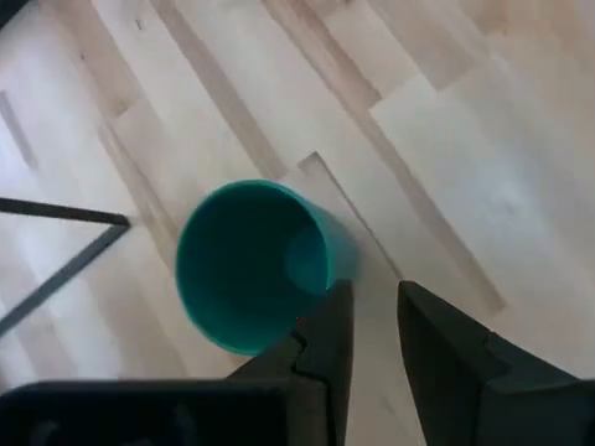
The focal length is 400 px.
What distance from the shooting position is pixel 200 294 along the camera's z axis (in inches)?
7.93

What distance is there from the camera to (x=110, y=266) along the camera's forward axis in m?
0.345

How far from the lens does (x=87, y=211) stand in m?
0.306

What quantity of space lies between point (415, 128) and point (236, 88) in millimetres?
140

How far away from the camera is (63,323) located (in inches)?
14.14

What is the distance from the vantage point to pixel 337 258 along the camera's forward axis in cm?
18.9

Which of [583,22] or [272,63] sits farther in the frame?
[272,63]

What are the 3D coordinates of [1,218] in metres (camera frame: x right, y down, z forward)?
(-0.268, -0.004, 0.393)

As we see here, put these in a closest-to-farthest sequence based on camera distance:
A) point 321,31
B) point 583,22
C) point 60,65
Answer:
1. point 583,22
2. point 321,31
3. point 60,65

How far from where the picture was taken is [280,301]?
0.818ft

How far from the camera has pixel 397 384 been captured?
25.5cm

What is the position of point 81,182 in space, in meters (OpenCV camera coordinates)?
(-0.183, -0.034, 0.362)

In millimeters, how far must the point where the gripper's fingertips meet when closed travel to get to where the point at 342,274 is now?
96

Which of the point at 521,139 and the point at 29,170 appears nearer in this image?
the point at 521,139

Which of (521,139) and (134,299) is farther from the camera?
(134,299)

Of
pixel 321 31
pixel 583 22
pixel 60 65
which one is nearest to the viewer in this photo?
pixel 583 22

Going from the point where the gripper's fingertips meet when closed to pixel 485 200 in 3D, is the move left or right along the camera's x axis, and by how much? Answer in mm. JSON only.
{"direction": "right", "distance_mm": 97}

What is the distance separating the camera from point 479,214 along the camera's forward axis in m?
0.242

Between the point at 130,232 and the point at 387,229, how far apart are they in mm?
209

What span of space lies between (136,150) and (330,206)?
0.567ft

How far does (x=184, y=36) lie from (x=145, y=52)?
3.8 cm

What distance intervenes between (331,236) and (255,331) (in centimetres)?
6.0

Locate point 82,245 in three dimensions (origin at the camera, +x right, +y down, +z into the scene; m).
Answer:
(-0.180, 0.019, 0.357)

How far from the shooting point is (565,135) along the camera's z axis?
0.226 meters

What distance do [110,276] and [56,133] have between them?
5.54 inches

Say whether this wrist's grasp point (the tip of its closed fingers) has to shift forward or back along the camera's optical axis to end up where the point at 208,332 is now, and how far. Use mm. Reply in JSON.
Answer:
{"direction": "forward", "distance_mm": 82}

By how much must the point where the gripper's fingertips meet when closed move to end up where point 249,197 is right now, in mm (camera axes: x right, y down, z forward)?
(-45, -33, 95)
